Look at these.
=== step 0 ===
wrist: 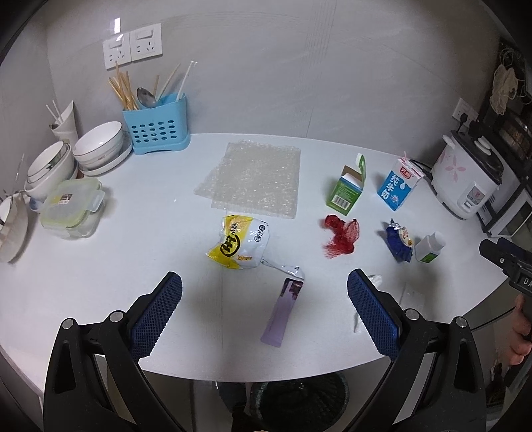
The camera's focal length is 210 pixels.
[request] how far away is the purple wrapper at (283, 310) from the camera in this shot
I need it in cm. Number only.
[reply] 26
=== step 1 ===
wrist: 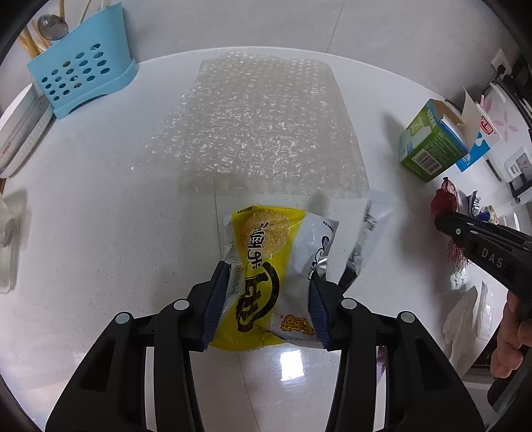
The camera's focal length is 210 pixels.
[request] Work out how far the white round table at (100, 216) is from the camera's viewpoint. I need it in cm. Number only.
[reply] 13
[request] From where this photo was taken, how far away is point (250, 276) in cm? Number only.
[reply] 10
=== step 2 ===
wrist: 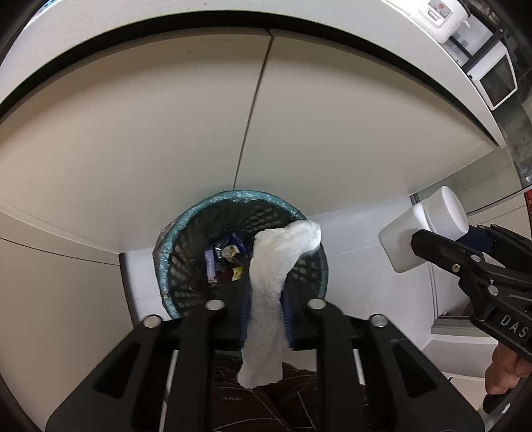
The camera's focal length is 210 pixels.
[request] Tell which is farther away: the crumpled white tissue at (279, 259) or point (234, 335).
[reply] crumpled white tissue at (279, 259)
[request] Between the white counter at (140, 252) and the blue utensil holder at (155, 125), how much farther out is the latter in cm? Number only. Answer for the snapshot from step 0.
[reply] 10
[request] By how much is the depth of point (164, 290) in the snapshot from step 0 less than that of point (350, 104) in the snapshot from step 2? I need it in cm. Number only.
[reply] 10
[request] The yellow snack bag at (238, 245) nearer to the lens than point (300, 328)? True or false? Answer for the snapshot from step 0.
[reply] False
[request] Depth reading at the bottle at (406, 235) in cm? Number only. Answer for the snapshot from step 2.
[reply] 11
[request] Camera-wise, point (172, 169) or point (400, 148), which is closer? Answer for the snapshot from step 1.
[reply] point (172, 169)
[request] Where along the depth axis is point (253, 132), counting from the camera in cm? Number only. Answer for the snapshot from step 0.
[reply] 52
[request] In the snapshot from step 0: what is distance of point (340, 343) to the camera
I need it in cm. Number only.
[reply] 24
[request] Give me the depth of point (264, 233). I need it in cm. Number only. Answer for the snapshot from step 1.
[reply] 11
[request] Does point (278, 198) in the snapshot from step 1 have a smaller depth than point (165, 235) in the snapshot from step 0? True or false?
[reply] True
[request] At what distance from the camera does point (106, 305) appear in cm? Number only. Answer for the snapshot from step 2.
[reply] 44
